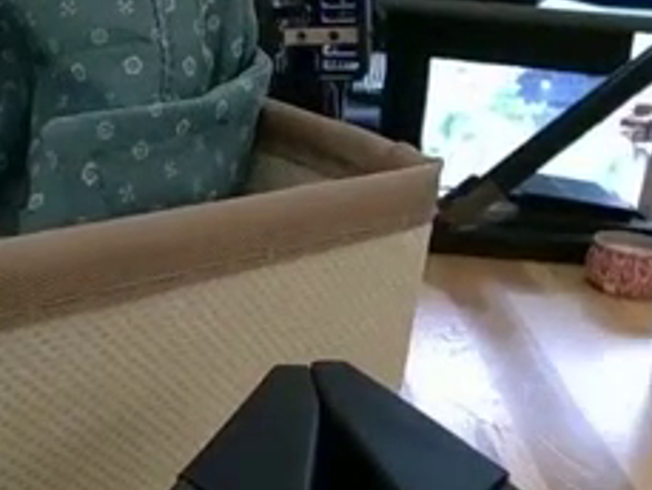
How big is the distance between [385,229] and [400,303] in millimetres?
16

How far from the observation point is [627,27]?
3.707 ft

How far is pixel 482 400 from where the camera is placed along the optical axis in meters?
0.512

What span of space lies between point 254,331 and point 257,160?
0.054 m

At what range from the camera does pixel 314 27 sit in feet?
1.899

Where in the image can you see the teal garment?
[106,52]

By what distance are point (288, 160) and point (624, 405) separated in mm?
397

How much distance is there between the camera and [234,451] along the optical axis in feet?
0.254

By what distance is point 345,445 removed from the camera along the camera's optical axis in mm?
82

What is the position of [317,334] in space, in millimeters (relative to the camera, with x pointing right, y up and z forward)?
(-2, -14, 149)

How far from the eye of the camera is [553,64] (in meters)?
1.173

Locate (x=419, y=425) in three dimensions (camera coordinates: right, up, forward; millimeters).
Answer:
(8, -16, 85)

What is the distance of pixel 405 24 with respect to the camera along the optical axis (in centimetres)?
119.3

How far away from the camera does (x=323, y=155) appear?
0.173m
